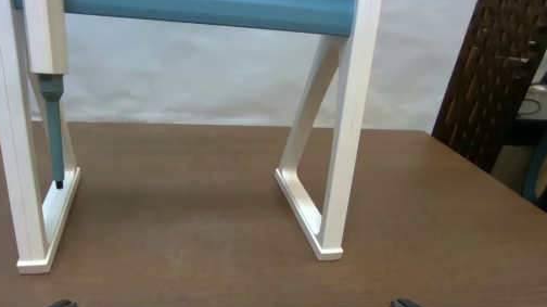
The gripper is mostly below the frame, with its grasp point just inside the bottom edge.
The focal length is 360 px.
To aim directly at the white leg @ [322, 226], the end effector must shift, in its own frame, down.
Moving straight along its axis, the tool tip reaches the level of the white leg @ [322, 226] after 23.9 cm.
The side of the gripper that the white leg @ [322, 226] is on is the right.
